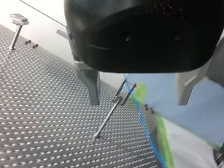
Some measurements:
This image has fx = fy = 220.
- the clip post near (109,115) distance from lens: 528 millimetres
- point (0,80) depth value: 549 millimetres
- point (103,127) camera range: 540 millimetres
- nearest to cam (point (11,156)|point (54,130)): point (11,156)
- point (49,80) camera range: 683 millimetres
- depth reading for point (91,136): 536 millimetres
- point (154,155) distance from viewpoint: 607 millimetres
